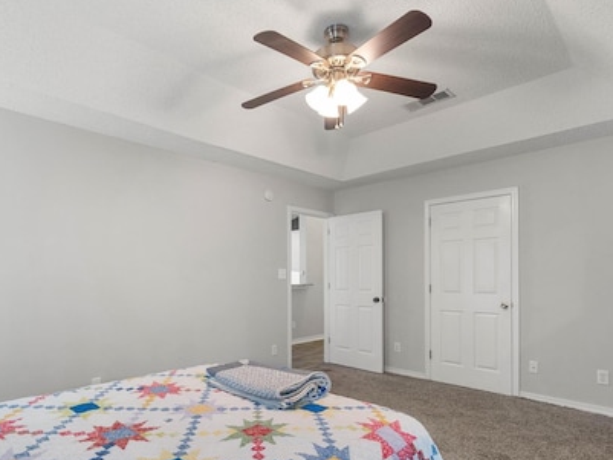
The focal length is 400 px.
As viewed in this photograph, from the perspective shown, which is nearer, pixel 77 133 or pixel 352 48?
pixel 352 48

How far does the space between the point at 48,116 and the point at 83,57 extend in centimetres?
64

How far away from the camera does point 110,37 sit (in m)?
2.62

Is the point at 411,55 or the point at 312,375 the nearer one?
the point at 312,375

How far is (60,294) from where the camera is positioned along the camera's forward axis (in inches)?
115

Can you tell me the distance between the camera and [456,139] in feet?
13.3

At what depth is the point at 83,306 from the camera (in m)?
3.03

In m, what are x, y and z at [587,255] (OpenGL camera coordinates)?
(2.42, -0.25, -3.71)

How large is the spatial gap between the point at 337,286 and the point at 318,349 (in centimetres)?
140

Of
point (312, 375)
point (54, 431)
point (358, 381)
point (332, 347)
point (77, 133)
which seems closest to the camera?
point (54, 431)

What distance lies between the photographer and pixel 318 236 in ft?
25.0

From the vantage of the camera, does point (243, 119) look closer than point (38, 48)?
No

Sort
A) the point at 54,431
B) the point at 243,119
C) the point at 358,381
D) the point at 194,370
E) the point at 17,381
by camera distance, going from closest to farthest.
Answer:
1. the point at 54,431
2. the point at 194,370
3. the point at 17,381
4. the point at 243,119
5. the point at 358,381

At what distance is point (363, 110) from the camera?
400 centimetres

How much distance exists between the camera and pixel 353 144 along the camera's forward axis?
4810 millimetres

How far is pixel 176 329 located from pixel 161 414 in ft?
7.46

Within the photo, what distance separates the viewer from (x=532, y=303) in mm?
3935

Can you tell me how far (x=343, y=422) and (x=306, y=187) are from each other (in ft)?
12.9

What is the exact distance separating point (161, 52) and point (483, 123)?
2.80m

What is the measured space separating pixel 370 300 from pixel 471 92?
2.47 m

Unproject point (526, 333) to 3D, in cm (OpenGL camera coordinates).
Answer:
(207, -101, -394)

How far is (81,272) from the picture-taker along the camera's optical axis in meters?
3.05

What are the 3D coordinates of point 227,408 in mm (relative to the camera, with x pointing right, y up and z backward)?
(-329, -735, -1567)
